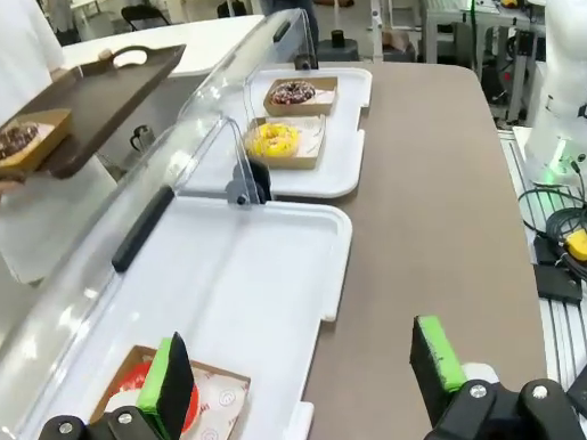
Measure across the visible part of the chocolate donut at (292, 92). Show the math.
True span ≈ 8.4 cm
Edge pixels: (274, 92), (315, 92)
Span in pixels = 315 − 274 = 41 px
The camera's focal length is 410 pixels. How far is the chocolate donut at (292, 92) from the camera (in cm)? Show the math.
Distance = focal length × true span ÷ span in pixels = 410 × 8.4 ÷ 41 = 84.0 cm
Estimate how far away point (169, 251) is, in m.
0.576
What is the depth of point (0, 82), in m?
0.579
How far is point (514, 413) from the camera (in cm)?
8.5
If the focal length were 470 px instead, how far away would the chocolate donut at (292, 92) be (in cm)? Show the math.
Distance = focal length × true span ÷ span in pixels = 470 × 8.4 ÷ 41 = 96.3 cm
